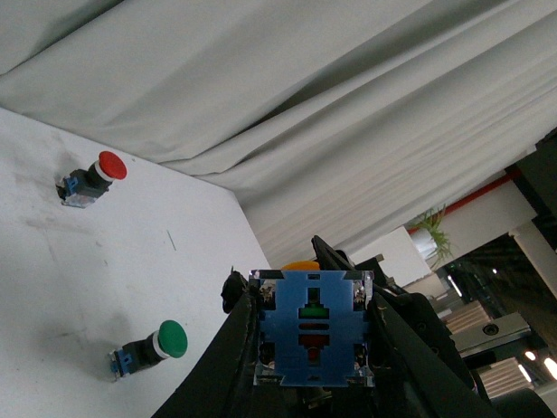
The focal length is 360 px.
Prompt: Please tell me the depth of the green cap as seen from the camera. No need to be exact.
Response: ~14in

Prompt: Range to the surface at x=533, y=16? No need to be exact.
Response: ~27in

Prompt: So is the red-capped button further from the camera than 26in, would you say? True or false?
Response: False

